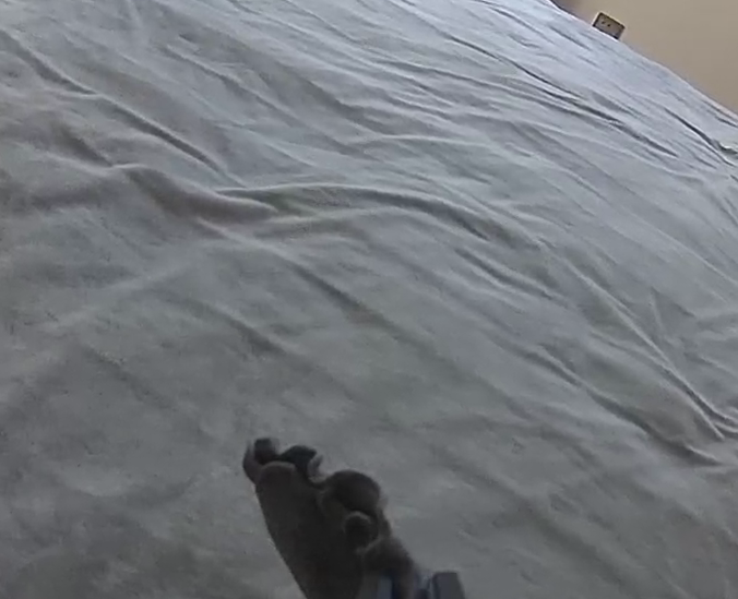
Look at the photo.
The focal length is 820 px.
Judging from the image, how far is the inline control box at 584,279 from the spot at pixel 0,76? I can't answer that: there isn't an inline control box in the photo.
